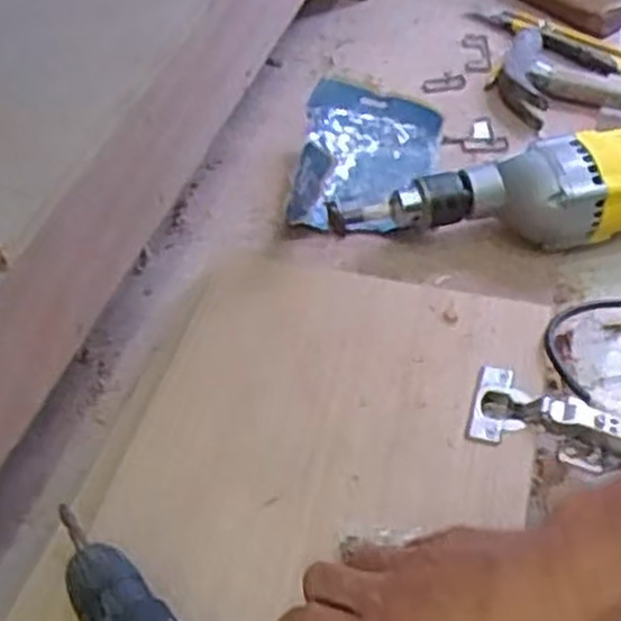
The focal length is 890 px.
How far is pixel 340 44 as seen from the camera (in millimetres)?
927

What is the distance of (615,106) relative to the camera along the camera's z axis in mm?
836

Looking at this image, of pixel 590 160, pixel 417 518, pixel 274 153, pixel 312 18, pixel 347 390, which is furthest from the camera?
pixel 312 18

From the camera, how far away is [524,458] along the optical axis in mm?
536

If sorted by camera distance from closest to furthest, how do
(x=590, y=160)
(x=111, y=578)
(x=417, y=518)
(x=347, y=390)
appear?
(x=111, y=578) → (x=417, y=518) → (x=347, y=390) → (x=590, y=160)

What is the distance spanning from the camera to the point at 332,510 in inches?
20.55

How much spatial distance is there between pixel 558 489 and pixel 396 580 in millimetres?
228

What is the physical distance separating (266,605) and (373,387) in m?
0.16

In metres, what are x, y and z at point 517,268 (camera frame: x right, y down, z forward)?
(0.168, -0.034, 0.718)

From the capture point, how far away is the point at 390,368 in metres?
0.59

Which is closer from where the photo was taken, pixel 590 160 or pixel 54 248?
pixel 54 248

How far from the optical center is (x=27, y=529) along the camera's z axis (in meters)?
0.56

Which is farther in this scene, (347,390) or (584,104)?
(584,104)

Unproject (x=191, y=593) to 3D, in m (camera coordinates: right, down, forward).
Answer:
(-0.065, 0.155, 0.481)

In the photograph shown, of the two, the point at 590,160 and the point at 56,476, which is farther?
the point at 590,160

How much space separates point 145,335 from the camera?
684mm

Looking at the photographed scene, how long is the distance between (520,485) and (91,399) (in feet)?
1.00

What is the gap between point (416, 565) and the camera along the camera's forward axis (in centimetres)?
39.1

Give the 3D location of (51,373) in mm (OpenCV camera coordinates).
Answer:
(-145, 36, 507)

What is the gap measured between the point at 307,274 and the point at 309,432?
0.15 m

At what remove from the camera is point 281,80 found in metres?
0.87

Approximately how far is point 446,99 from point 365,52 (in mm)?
108

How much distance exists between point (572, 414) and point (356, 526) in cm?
15.9
